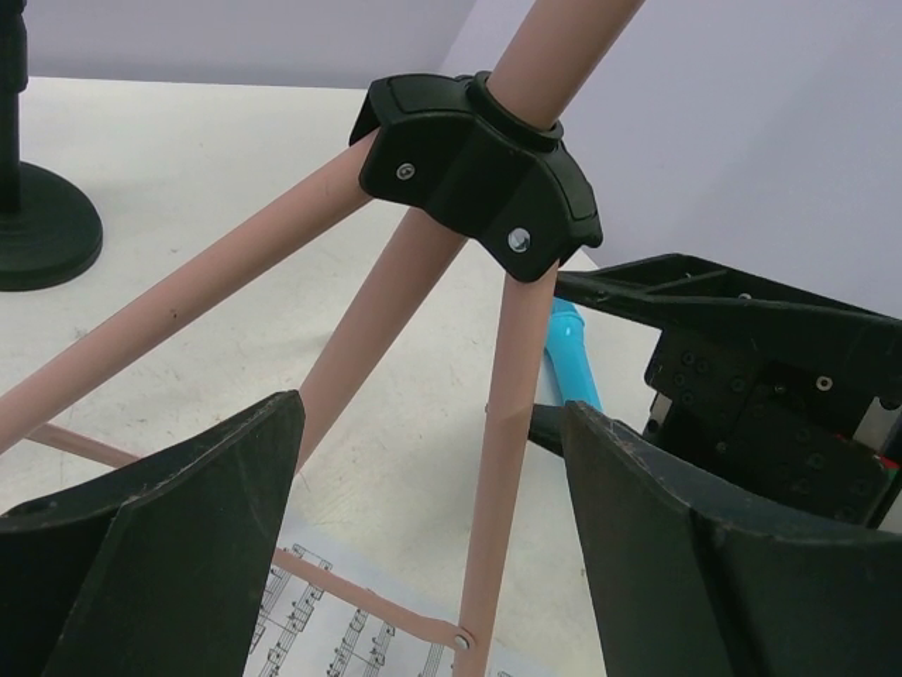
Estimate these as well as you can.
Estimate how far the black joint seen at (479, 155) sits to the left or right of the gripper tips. 0.013 m to the right
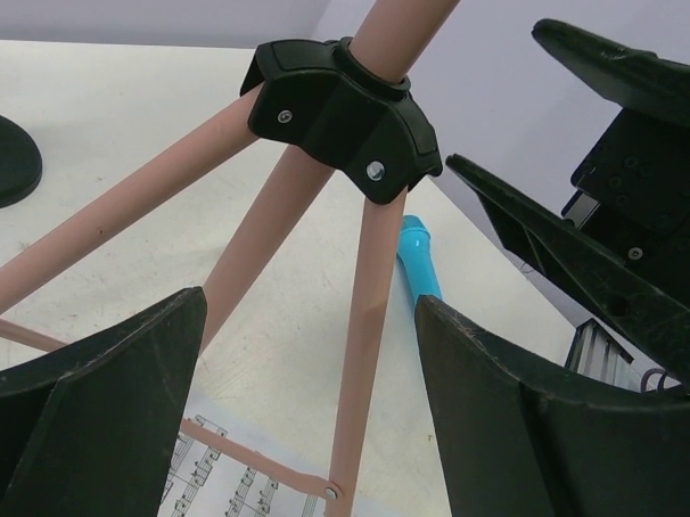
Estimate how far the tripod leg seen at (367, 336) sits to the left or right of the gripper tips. 0.021 m to the right
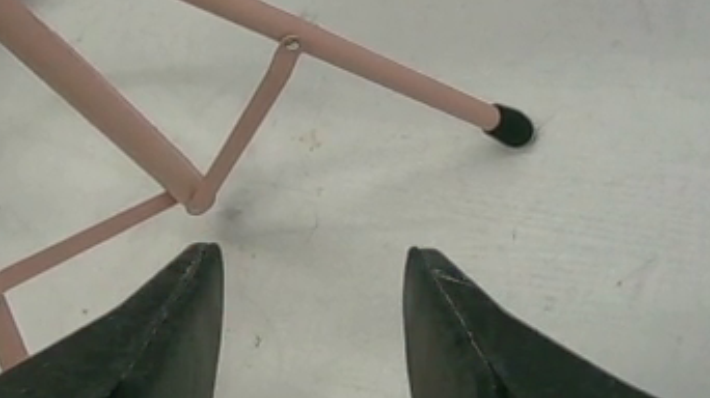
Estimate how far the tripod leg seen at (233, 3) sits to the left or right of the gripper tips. 0.036 m to the left
